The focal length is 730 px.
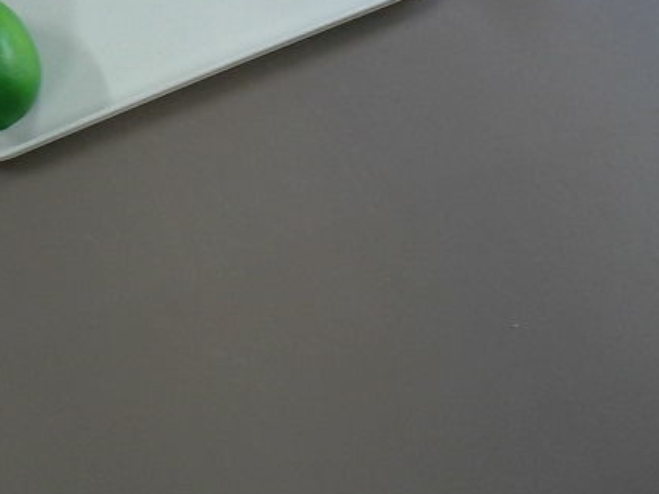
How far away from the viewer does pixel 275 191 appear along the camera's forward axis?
377mm

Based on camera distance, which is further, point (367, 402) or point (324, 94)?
point (324, 94)

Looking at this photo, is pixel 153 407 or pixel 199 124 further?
pixel 199 124

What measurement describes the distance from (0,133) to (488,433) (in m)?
0.292

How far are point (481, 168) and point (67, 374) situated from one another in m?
0.236

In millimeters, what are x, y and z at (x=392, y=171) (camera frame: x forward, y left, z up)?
(381, -33, 40)

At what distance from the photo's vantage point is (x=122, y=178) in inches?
14.74

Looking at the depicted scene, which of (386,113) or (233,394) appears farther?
(386,113)

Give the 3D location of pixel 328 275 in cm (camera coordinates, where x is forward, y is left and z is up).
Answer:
(37.0, 0.0, -1.5)

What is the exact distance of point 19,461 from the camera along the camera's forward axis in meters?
0.349

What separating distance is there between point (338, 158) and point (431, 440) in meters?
0.149

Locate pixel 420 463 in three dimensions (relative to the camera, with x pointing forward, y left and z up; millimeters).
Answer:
(357, -44, -105)

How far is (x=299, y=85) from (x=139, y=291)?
13.7 centimetres

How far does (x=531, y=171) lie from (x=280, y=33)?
152mm

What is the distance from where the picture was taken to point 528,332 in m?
0.370

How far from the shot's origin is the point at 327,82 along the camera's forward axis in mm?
388

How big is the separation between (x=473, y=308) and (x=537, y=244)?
47 mm

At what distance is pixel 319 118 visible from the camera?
1.260 feet

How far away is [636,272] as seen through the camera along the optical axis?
0.377 metres

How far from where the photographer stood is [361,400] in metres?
0.361

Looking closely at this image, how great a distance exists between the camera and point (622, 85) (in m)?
0.394
